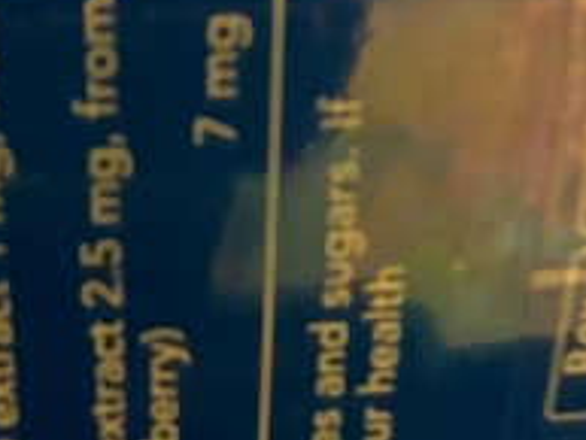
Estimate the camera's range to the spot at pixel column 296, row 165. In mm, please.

48 mm.

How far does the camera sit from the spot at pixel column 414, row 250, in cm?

5.1 cm.

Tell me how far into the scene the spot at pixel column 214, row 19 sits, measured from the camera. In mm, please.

45 mm.

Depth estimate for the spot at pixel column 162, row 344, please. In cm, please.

4.9 cm.

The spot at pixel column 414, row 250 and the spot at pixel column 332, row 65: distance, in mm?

10 mm.

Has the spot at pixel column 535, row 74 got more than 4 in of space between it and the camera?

No.

